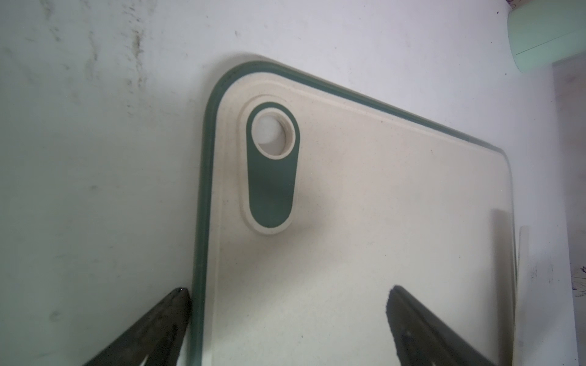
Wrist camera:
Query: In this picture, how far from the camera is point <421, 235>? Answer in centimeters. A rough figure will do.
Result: Approx. 18 centimeters
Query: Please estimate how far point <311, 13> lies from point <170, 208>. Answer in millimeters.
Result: Approx. 147 millimeters
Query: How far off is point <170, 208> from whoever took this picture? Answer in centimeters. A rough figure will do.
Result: Approx. 10 centimeters
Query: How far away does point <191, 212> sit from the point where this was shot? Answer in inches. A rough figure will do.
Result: Approx. 4 inches
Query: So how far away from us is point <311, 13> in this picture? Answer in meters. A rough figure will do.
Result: Approx. 0.14 meters
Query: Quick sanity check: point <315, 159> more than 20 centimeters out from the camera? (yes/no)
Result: No
